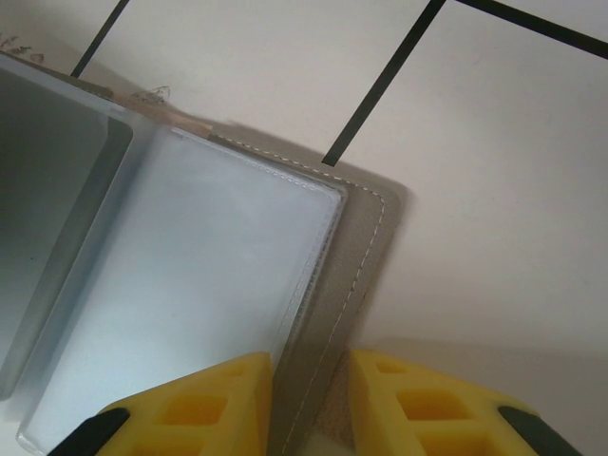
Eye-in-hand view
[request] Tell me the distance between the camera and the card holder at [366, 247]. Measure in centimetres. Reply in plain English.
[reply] That's 9.6 centimeters.
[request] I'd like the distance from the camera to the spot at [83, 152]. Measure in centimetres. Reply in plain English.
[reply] It's roughly 11.1 centimeters from the lens.
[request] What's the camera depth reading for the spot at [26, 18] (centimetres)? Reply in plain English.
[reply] I'd estimate 14.5 centimeters.
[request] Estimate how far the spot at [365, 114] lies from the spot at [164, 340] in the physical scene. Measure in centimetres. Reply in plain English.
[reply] The distance is about 8.3 centimeters.
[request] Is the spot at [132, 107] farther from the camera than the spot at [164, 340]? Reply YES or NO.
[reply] YES
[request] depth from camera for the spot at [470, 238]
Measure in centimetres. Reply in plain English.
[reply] About 9.3 centimeters from the camera.
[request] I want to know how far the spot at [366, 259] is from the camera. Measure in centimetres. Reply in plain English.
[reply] 9.6 centimeters.
